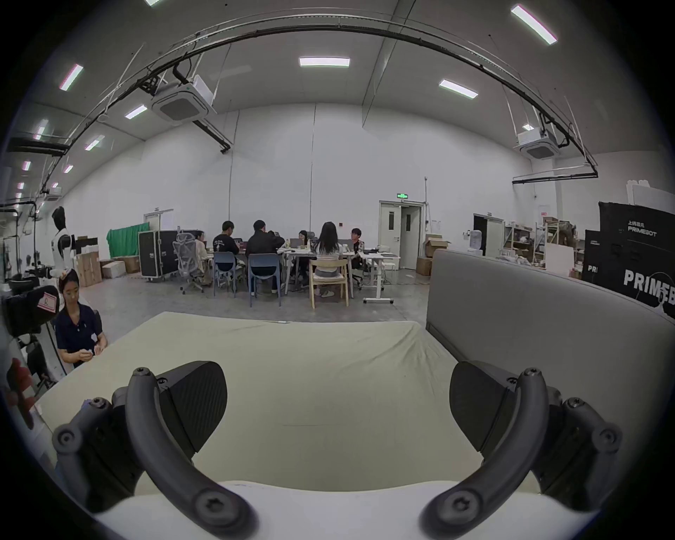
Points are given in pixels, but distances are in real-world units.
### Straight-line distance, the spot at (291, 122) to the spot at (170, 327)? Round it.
~21 ft.

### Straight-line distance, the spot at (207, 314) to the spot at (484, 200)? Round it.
~29 ft.

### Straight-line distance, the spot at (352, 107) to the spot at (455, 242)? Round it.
~19 ft.

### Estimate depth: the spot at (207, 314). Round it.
~8 ft.

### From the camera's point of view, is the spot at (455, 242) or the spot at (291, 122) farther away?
The spot at (455, 242).

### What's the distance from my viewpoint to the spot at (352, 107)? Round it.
~17 ft.

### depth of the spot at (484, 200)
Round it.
~19 ft.

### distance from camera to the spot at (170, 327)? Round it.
~3 ft.

